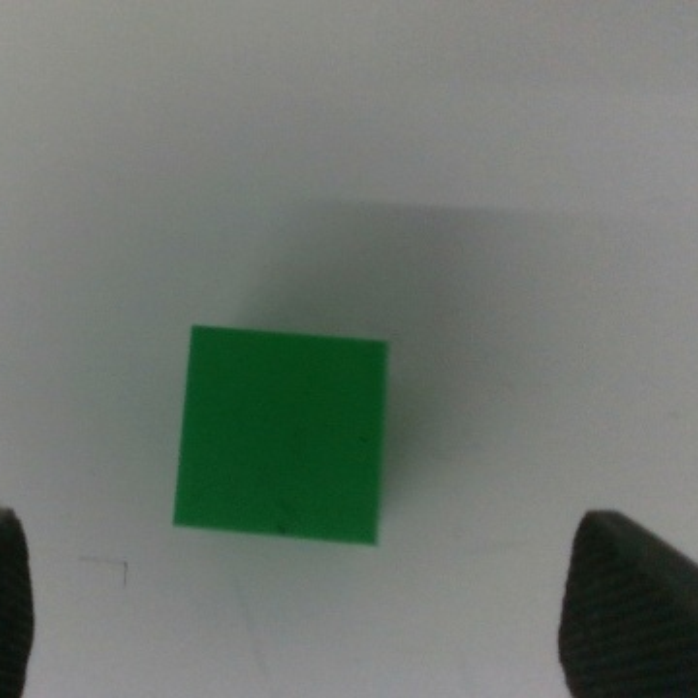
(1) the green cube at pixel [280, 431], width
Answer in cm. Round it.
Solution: 5 cm
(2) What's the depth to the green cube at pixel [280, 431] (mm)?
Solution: 213 mm
